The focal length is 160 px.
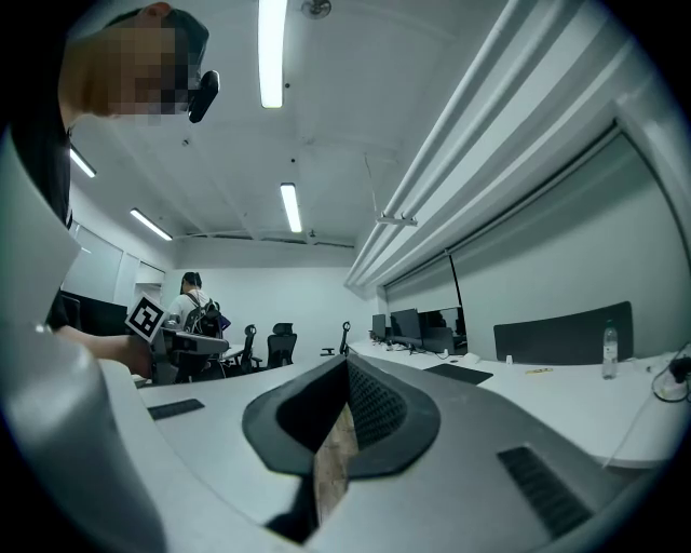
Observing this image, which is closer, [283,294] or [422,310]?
[422,310]

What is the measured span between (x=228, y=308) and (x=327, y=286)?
2.476 m

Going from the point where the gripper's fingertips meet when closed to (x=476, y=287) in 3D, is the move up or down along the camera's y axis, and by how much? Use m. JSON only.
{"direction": "down", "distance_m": 0.065}

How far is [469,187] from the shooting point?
1009 mm

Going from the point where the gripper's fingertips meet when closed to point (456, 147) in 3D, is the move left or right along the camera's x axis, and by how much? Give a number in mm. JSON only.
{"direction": "right", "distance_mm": 661}

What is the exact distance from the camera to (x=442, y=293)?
172.0 cm

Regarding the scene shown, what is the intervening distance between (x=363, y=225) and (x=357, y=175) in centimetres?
139.3

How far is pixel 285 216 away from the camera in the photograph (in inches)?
133.97

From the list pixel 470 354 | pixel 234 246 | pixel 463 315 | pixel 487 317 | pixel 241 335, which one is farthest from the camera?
pixel 234 246

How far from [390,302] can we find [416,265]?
1.220 m

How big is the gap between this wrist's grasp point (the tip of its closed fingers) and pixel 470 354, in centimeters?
140.3

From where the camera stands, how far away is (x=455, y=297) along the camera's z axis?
152.3 centimetres

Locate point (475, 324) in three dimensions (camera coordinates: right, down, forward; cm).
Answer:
(117.7, 46.0, 124.1)

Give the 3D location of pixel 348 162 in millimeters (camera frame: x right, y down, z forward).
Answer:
(0, -1691, 2161)

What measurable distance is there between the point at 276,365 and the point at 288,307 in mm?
1643

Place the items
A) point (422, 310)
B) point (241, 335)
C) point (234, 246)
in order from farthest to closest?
point (234, 246) → point (241, 335) → point (422, 310)

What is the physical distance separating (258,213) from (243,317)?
238.3cm

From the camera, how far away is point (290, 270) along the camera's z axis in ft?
12.969

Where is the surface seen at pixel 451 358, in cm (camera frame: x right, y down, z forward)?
(87.1, 70.0, 114.2)

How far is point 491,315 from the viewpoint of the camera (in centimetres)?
107.8

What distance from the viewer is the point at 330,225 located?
12.310 ft

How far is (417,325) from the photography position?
148.1 centimetres

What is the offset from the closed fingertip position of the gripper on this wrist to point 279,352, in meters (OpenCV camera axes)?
(-1.035, 1.123, 2.102)

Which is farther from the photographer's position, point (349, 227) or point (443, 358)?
point (349, 227)

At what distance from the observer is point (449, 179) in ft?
3.737

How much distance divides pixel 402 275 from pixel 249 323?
3.387 meters

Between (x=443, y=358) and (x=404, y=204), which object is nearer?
(x=443, y=358)
